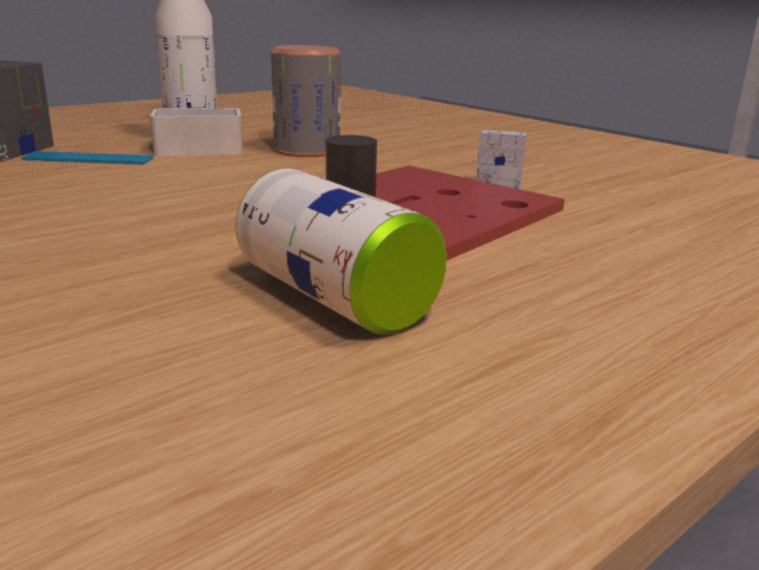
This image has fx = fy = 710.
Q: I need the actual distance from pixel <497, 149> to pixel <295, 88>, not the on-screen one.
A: Approx. 227 millimeters
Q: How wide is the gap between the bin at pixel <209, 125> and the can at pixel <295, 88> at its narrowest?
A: Approx. 34 millimeters
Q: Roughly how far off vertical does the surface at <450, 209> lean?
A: Approx. 90 deg
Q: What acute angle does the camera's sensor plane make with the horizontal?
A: Approx. 67 deg
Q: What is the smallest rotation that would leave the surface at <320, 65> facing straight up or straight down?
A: Approx. 90 deg
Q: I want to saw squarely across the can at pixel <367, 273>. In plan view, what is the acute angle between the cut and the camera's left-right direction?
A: Approx. 40 deg
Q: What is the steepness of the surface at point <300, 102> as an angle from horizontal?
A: Approx. 90 deg
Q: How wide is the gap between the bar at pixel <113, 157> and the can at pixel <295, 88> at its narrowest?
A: Approx. 128 millimeters
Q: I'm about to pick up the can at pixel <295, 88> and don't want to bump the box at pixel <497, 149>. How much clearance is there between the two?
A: Approx. 182 millimeters
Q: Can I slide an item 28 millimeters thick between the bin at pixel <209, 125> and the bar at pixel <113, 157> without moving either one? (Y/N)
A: N
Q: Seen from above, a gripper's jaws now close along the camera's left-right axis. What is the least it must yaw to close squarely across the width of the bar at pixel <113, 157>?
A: Approx. 88 deg
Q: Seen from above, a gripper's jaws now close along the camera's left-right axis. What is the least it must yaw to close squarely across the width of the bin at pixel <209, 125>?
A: Approx. 77 deg
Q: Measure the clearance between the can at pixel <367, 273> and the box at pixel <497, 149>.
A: Approx. 235 millimeters
